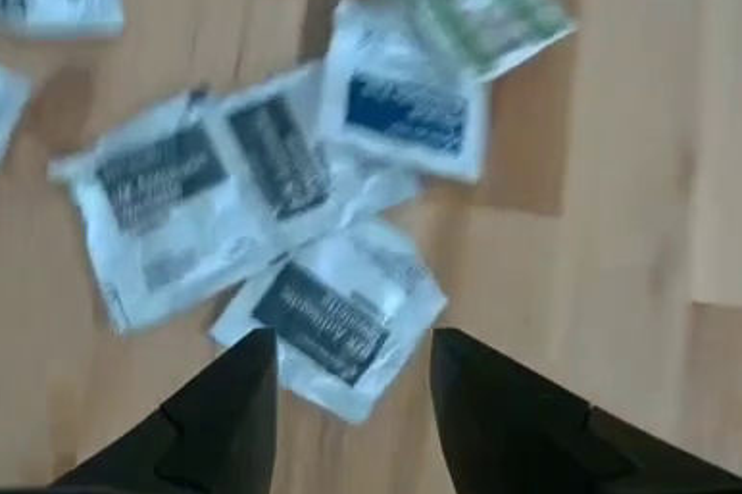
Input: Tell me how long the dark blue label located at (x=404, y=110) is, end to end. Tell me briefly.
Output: It's about 3.6 cm long.
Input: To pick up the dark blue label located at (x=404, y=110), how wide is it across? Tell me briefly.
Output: 1.8 cm, roughly.
